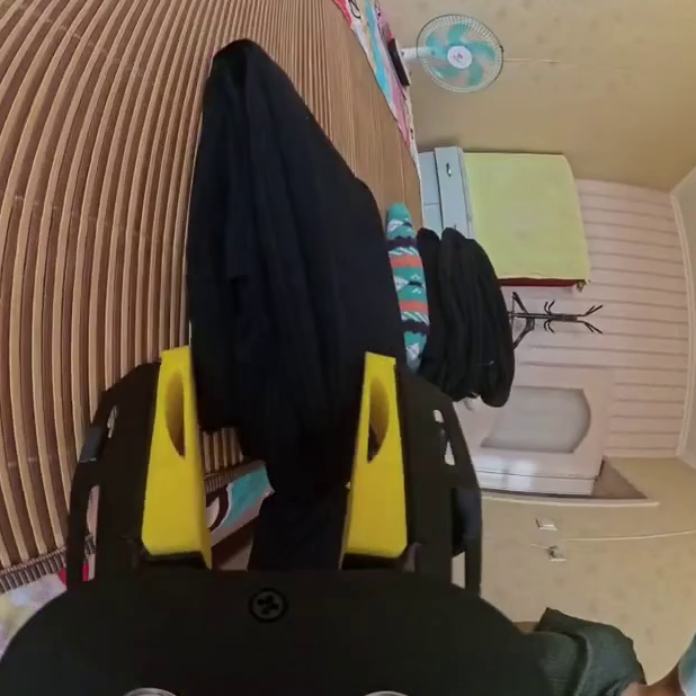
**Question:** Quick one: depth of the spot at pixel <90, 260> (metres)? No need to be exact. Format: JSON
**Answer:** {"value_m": 0.09}

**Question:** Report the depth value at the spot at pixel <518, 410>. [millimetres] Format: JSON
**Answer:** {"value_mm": 2168}

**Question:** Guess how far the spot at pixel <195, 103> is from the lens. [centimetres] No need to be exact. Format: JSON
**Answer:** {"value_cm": 13}

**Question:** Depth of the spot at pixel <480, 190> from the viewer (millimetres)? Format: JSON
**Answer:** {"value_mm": 1894}

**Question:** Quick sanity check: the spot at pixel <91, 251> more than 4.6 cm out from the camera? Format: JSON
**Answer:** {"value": true}

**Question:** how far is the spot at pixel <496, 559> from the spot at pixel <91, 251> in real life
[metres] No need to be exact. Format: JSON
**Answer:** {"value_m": 1.35}

